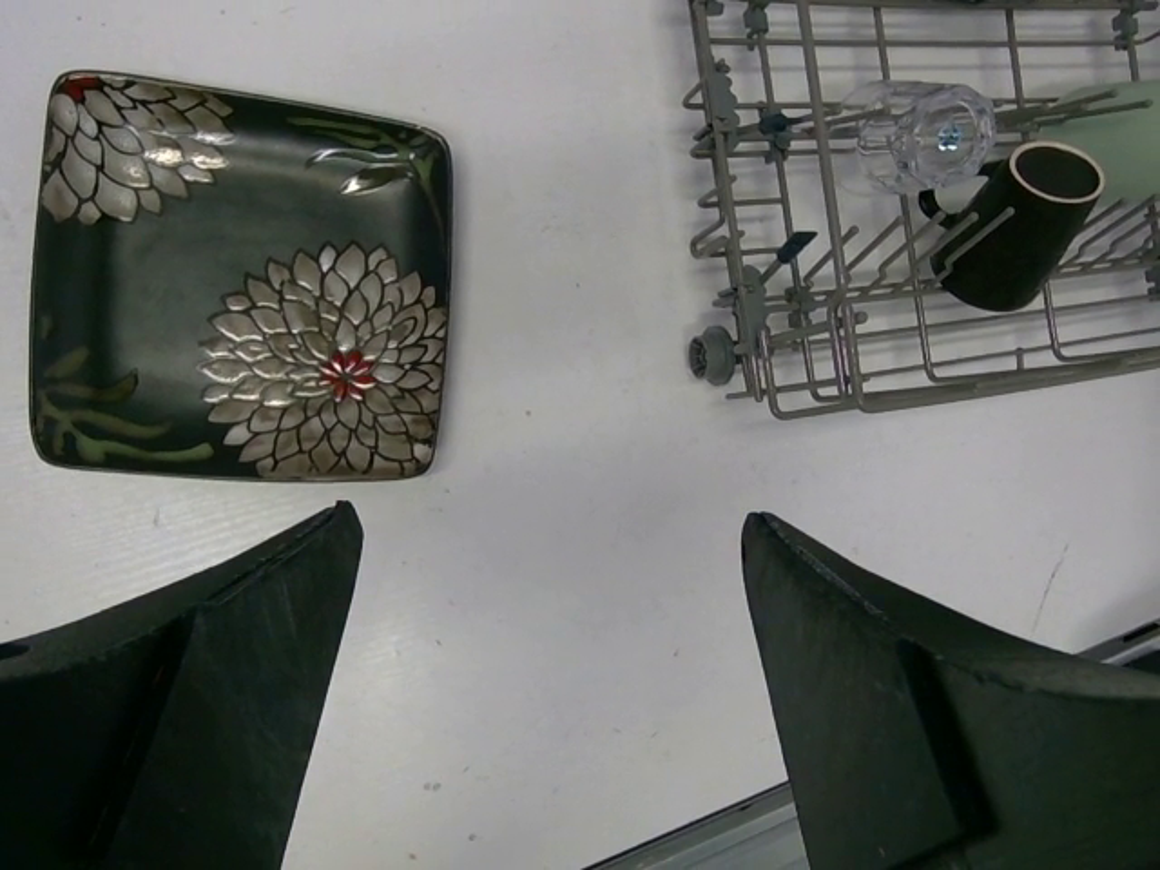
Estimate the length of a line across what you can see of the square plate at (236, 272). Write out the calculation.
Real size ≈ 19.4 cm
Edge pixels: (226, 476), (255, 97)
Size in pixels = √((255 − 226)² + (476 − 97)²) = 380 px
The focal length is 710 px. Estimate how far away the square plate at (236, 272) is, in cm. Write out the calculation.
Distance = focal length × real size / size in pixels = 710 × 19.4 / 380 = 36.2 cm
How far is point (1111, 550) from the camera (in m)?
0.554
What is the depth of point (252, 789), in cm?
10.2
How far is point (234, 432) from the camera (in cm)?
36.5
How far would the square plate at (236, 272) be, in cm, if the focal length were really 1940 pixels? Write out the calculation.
Distance = focal length × real size / size in pixels = 1940 × 19.4 / 380 = 99.0 cm
